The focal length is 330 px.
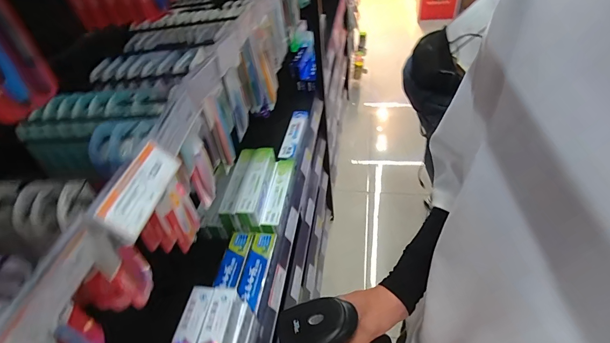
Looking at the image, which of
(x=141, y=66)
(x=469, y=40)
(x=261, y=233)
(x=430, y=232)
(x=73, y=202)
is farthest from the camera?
(x=469, y=40)

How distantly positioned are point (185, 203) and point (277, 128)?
3.076 feet

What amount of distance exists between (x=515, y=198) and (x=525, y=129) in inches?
2.05

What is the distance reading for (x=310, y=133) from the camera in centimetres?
113.9

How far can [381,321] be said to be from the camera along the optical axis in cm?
38.9

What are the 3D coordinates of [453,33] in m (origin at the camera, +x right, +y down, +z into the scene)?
(0.499, -0.463, 1.122)

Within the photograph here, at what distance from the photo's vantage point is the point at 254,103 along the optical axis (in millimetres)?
825

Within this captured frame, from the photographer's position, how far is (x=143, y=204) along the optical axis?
0.997 feet

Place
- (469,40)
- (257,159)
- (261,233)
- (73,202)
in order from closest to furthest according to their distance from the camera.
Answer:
(73,202) → (261,233) → (257,159) → (469,40)

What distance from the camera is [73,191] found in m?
0.331

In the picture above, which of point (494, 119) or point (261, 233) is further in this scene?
point (261, 233)

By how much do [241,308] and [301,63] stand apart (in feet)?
3.179

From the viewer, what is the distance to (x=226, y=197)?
0.805 meters

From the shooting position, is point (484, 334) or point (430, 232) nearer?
point (484, 334)

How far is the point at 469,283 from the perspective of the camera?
333 mm

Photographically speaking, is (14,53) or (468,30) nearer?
(14,53)

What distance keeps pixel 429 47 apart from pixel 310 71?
1.447ft

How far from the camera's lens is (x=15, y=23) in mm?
289

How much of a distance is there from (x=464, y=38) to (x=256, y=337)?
3.477 ft

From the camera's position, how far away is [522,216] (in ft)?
0.811

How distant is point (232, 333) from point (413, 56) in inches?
42.03

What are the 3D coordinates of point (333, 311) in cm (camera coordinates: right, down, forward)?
(3.3, 16.2, 38.8)

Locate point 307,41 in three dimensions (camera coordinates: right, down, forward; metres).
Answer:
(0.010, -0.545, 1.404)
